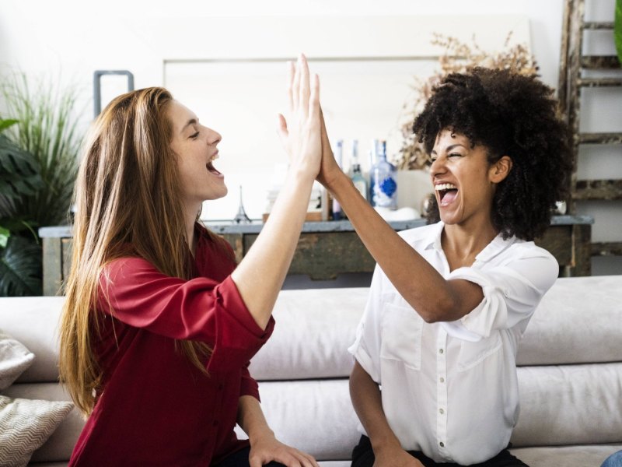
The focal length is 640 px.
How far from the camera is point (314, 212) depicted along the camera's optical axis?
2.94 m

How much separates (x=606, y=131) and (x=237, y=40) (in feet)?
6.82

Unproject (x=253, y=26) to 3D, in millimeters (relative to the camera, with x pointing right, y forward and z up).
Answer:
(-306, 3400, 1096)

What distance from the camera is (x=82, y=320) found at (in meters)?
1.13

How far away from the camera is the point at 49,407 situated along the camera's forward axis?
5.06ft

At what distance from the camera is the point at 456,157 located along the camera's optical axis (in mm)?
1410

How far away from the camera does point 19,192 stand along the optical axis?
3078 millimetres

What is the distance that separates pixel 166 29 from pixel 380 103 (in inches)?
47.0

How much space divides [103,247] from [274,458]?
499mm

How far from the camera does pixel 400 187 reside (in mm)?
3420

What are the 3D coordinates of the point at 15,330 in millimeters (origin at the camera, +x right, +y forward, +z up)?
(-798, 1738, -262)

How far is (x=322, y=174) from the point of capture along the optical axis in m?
1.17

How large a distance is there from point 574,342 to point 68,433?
1412mm

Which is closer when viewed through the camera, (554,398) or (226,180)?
(554,398)

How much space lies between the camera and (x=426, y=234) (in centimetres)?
149

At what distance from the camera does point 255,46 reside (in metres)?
3.40

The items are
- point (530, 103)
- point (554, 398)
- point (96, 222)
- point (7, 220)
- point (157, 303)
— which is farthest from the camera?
point (7, 220)

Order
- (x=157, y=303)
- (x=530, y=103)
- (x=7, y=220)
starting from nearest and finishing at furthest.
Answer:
1. (x=157, y=303)
2. (x=530, y=103)
3. (x=7, y=220)

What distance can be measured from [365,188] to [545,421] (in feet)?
5.17

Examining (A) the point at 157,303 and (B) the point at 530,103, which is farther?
(B) the point at 530,103

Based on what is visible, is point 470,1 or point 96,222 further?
point 470,1

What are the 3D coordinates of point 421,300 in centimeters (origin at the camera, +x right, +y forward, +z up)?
(20, 116, -12)

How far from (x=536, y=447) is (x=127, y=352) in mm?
1175
